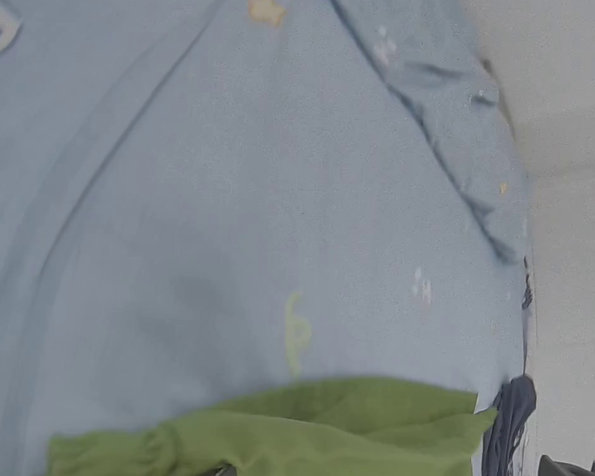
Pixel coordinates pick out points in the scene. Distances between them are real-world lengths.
How far do you reckon the point at (542, 326) is from the point at (221, 143)?

105.6 centimeters.

how far away is the point at (221, 143) from the camera in this shot

19.5 centimeters.

Which one is closer up, the point at (315, 386) or the point at (537, 23)?

The point at (315, 386).

Report the depth value at the point at (142, 46).

16.8 centimeters.

